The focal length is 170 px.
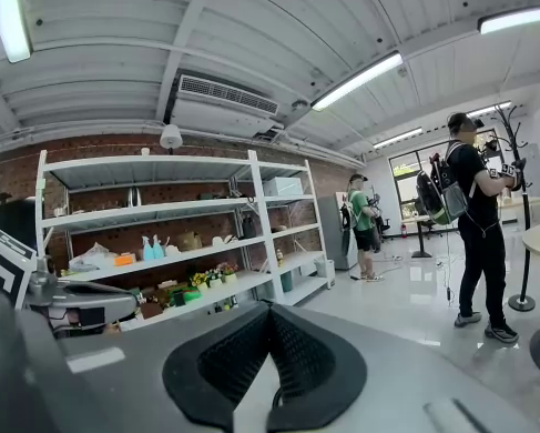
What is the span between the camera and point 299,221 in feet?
10.133

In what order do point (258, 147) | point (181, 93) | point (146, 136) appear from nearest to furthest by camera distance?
point (181, 93) < point (146, 136) < point (258, 147)

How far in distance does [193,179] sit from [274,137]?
147.9cm

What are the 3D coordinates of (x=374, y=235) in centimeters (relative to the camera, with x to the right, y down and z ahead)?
(147.0, 25.9, 211.6)

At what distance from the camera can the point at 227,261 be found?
2.097m

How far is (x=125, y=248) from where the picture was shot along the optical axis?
1433 mm

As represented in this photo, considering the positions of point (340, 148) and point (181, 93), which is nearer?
point (181, 93)

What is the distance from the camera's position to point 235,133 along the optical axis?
7.691 ft

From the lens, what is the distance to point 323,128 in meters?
3.239

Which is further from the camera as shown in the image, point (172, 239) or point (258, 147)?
point (258, 147)

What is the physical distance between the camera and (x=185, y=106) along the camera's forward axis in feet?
5.163

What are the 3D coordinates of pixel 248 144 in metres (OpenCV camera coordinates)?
(-0.351, -1.191, 2.682)

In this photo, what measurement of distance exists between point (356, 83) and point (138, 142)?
262.1 centimetres

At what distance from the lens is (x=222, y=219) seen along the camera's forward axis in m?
2.160

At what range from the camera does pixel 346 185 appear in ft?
15.240

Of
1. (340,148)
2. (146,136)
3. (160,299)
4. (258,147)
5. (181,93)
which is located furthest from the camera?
(340,148)

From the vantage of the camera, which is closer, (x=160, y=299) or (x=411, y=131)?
(x=160, y=299)

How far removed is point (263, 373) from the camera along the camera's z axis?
3.326ft

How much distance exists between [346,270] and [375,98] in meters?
3.145

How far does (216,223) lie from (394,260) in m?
3.241

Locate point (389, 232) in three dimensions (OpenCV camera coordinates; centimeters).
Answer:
(389.8, 47.7, 472.9)

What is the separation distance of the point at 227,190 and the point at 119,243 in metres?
1.468

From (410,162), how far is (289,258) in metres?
4.968
